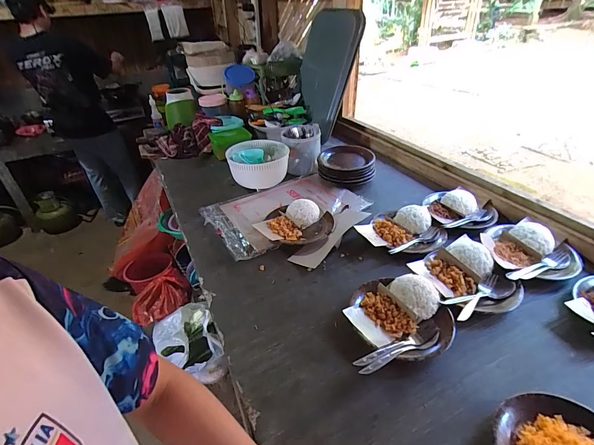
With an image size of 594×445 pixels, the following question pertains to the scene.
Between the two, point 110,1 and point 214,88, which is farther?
point 110,1

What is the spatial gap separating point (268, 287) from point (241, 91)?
107.0cm

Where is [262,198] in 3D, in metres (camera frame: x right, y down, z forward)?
(-0.112, -0.077, 1.029)

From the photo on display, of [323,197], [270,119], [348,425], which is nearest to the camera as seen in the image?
[348,425]

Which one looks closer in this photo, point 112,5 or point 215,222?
point 215,222

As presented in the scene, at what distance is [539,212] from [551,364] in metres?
0.43

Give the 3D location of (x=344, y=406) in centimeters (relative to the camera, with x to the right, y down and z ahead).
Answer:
(7.4, 28.8, 50.0)

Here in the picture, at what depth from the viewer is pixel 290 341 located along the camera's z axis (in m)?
0.60

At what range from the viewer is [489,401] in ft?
1.63

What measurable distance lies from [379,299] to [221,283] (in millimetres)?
355

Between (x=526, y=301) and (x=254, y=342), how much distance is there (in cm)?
54.3

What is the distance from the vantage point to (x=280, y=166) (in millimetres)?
999

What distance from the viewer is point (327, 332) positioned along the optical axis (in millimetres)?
617

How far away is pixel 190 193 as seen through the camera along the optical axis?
105.2 cm

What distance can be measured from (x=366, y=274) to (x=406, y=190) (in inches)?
17.06

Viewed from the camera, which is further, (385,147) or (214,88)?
(214,88)

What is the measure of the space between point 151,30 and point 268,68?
1.51m

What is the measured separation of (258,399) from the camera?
51.4 cm

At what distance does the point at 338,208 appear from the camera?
3.168 feet

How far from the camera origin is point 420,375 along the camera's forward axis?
534 millimetres

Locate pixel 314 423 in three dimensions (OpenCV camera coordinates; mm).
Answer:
(26, 305, 485)

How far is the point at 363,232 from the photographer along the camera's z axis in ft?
2.68

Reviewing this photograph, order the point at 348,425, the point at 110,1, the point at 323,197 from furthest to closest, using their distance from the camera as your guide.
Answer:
the point at 110,1, the point at 323,197, the point at 348,425
